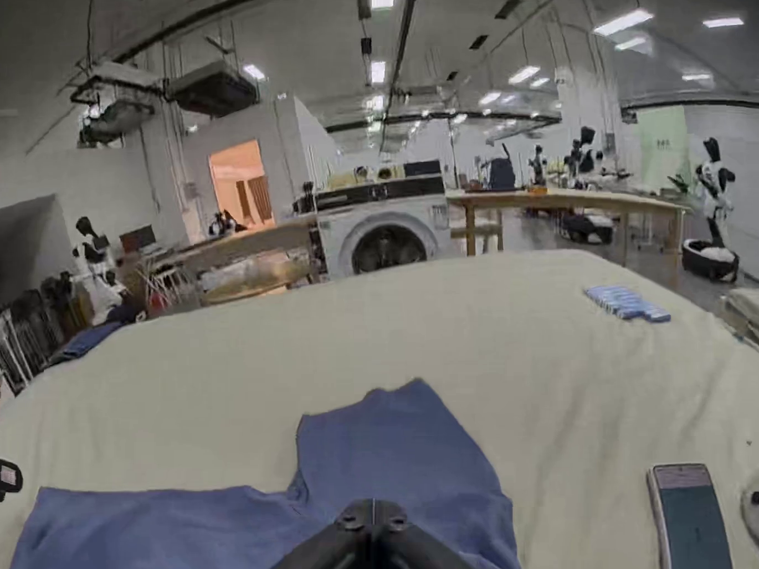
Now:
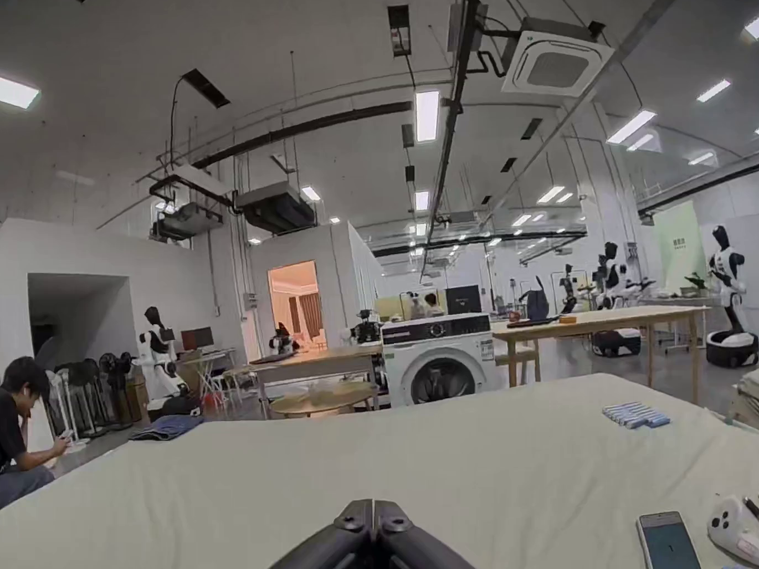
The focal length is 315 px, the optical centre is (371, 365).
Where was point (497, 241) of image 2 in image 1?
[462, 118]
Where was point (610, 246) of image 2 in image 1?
[586, 131]
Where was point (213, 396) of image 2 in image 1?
[159, 297]
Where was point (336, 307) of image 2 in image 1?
[283, 186]
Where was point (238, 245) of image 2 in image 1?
[173, 135]
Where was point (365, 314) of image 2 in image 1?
[308, 187]
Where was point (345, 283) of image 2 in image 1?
[293, 161]
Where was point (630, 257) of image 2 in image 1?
[607, 147]
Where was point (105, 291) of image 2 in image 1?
[36, 216]
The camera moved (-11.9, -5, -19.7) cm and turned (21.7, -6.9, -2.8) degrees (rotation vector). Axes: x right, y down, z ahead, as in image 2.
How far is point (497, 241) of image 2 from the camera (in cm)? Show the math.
In image 1: (462, 118)
Lens distortion: too large to triangulate
Depth by eye ~ 781.5 cm
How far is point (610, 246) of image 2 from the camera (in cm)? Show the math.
In image 1: (586, 131)
Lens distortion: too large to triangulate
Depth by eye ~ 331.9 cm
